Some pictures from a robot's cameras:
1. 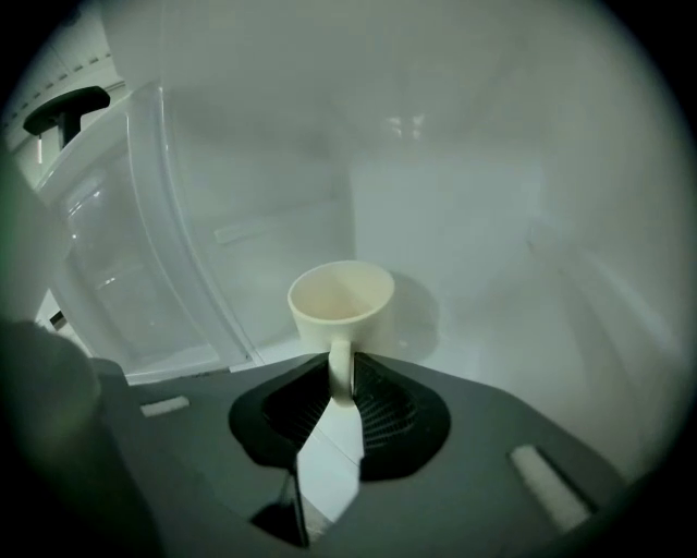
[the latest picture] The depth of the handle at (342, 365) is 93mm.
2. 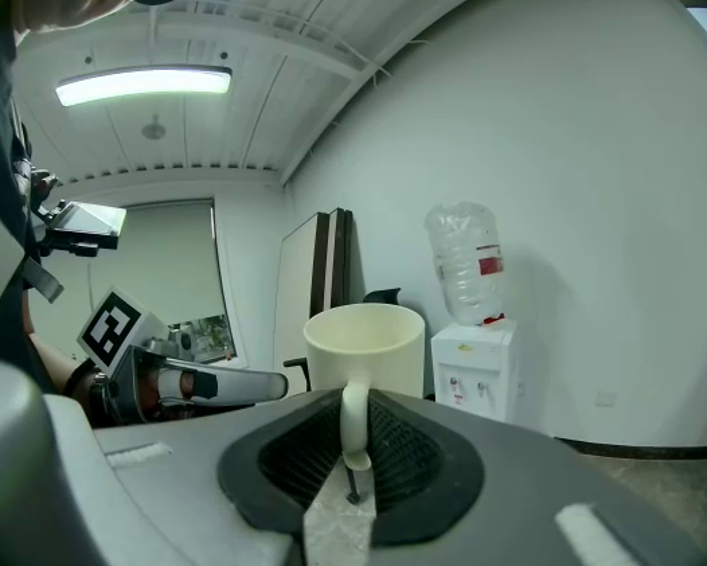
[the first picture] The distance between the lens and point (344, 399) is 92mm.
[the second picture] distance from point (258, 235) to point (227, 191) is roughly 652mm
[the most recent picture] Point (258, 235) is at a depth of 2267mm.
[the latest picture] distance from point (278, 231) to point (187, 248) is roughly 1072mm
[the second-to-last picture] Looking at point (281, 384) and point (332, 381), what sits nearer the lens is point (281, 384).
